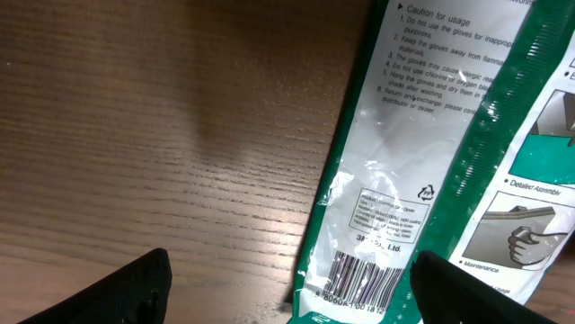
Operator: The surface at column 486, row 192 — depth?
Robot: Roughly 13.3 cm
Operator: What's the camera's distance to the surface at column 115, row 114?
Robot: Roughly 13.1 cm
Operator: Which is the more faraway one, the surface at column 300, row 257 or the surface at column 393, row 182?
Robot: The surface at column 300, row 257
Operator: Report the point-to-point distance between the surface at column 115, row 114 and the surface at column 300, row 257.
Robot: Roughly 11.4 cm
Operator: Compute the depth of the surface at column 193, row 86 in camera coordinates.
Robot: Roughly 12.8 cm
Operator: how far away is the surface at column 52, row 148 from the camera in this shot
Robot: Roughly 13.6 cm
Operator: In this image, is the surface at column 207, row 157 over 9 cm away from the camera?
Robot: Yes
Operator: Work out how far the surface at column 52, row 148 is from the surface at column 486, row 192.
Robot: Roughly 20.3 cm
